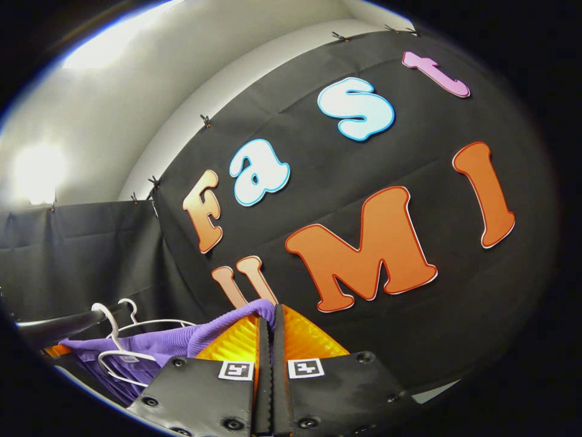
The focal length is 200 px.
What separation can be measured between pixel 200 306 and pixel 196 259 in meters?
0.305

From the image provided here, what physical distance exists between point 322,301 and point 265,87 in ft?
3.077

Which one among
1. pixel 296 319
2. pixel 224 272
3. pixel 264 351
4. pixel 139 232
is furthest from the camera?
pixel 139 232

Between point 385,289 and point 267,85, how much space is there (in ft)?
3.107

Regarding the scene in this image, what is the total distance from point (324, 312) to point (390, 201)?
40.7 centimetres

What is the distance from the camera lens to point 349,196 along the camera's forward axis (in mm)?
491

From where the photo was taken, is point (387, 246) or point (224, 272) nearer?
point (387, 246)

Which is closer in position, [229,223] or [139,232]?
[229,223]

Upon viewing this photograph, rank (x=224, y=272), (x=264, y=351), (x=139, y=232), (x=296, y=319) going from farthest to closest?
(x=139, y=232), (x=224, y=272), (x=296, y=319), (x=264, y=351)

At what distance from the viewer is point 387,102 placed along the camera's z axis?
42.3 centimetres

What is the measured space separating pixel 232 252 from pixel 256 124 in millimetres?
563

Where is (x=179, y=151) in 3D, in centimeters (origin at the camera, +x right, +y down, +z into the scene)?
(-65.0, -46.3, 94.7)

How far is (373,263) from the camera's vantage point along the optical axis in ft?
1.507

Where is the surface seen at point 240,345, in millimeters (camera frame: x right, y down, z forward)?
(-24, 76, 80)

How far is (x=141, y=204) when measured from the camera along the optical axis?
3.108 feet

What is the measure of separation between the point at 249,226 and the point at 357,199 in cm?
36.2

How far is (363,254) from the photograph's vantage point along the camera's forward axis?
47.0 cm

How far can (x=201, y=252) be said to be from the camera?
2.506ft

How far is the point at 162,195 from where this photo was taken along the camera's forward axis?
0.944 meters

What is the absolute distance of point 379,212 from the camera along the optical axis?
1.486ft

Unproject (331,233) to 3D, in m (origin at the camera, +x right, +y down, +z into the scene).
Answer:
(0.108, 0.046, 0.505)

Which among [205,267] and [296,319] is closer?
[296,319]

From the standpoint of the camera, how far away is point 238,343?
0.081 m
